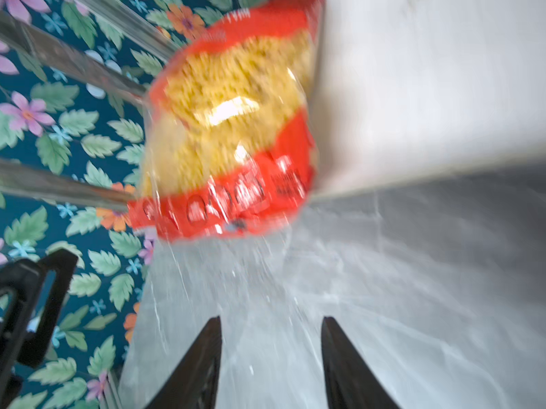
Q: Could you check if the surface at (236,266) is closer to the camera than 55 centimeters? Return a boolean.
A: True
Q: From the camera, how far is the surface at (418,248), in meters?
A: About 0.178 meters.
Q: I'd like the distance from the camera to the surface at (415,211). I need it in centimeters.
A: The surface at (415,211) sits about 18.4 centimeters away.
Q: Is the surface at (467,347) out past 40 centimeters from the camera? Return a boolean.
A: False
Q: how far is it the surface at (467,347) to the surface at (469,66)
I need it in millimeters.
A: I'd say 158 millimeters.
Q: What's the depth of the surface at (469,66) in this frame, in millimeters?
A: 123 millimeters from the camera.
